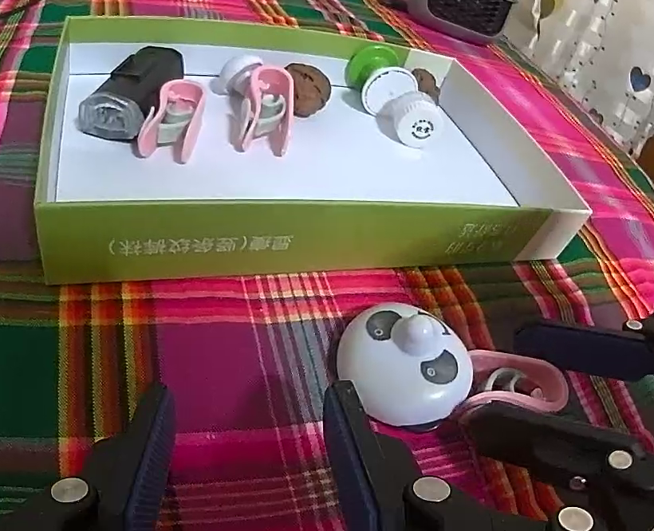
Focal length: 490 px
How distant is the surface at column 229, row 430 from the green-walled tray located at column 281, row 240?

about 6.3 centimeters

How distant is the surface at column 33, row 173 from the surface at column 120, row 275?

about 6.9 centimeters

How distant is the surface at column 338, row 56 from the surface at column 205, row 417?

about 22.2 centimeters

